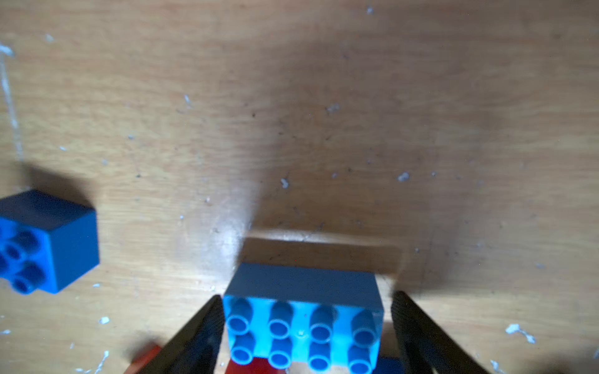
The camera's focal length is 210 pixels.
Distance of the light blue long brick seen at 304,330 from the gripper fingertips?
approx. 0.4 inches

